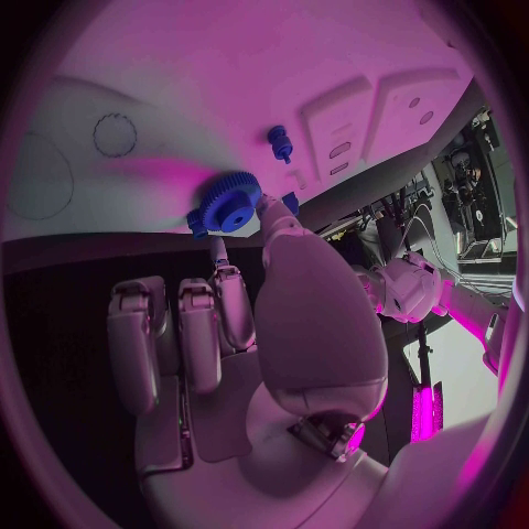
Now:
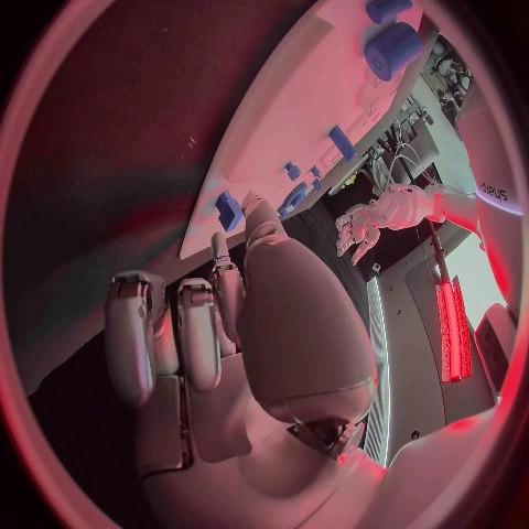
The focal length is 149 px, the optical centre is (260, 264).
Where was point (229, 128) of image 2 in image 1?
out of view
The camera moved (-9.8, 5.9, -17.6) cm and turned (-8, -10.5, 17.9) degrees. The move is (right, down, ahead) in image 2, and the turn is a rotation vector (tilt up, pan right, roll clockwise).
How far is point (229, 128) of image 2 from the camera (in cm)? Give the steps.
Match in image 1: out of view, so can't triangulate
Depth ≈ 8.1 cm
